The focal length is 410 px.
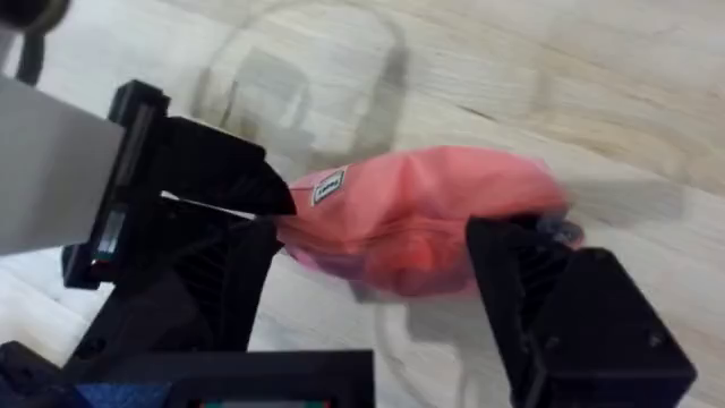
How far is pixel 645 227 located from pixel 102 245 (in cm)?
34.3

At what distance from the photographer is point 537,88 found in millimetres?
321

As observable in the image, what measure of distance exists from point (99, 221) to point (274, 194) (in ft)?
0.313

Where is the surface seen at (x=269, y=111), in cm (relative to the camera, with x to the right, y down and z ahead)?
(-8.9, -7.9, 37.4)

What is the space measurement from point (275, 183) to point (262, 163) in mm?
16

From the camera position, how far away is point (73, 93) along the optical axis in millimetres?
427

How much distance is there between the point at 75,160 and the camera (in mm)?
162

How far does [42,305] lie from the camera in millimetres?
432

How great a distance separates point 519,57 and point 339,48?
149 mm

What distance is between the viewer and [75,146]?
0.159m

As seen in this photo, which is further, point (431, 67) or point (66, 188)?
point (431, 67)

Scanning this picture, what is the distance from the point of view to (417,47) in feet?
1.128

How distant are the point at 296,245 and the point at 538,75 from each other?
0.225 m

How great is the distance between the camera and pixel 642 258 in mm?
301

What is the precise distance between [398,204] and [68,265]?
169 mm

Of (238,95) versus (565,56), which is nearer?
(565,56)

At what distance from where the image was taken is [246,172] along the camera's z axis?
23.9cm

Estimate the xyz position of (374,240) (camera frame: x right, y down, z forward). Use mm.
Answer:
(4, 26, 258)

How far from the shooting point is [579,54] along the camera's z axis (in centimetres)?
31.4

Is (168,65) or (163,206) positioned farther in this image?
(168,65)

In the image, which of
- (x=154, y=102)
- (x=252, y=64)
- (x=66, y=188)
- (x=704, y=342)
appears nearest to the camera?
(x=66, y=188)

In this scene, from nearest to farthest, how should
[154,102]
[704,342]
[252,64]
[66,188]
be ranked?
1. [66,188]
2. [154,102]
3. [704,342]
4. [252,64]

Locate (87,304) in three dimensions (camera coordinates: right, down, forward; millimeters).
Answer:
(-283, 107, 418)
